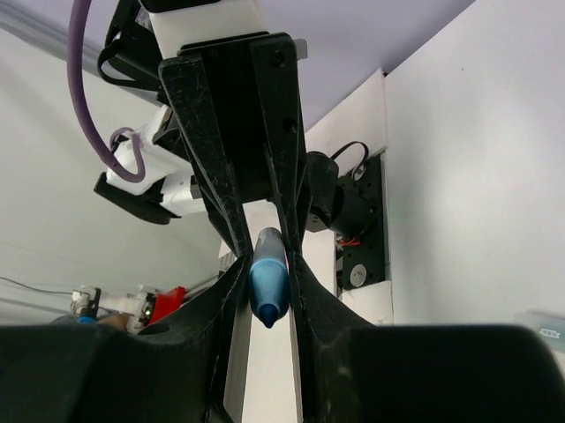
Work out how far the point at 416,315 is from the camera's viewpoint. Around 0.374 m.
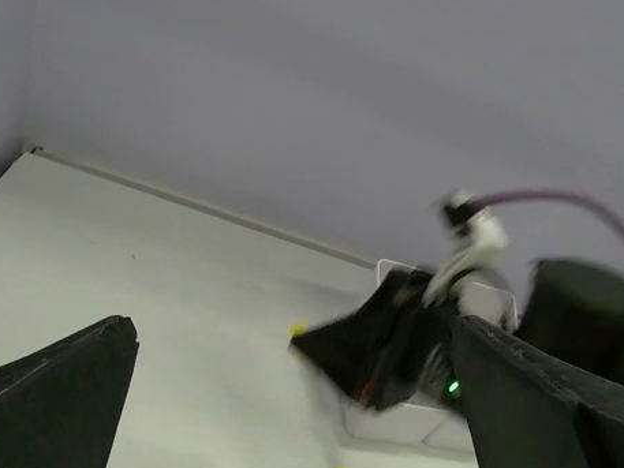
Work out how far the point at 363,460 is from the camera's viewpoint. Around 0.540 m.
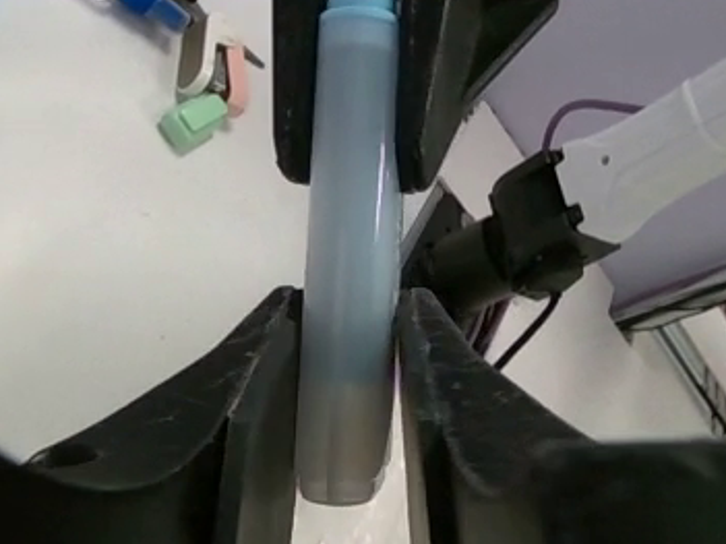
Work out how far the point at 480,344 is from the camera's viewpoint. Around 0.666 m.
